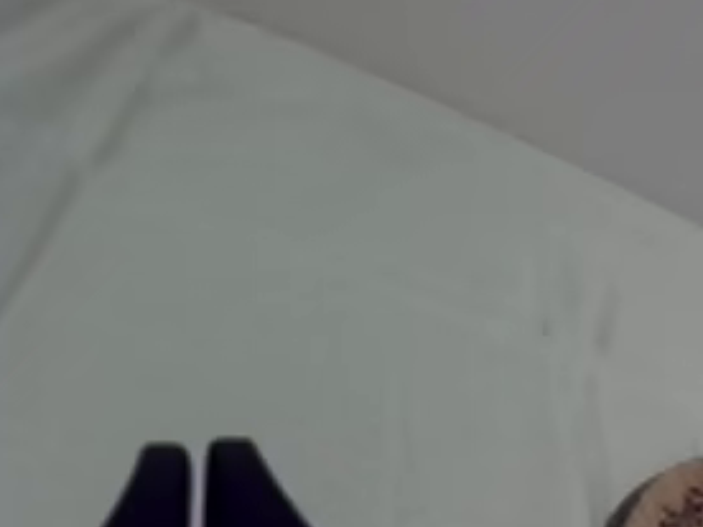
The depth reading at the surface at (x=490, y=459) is 429 mm.
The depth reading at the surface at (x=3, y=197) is 430 mm.
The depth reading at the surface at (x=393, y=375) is 445 mm.
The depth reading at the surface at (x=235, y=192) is 505 mm.
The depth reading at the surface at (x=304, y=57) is 654 mm.
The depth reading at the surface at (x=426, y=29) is 661 mm.
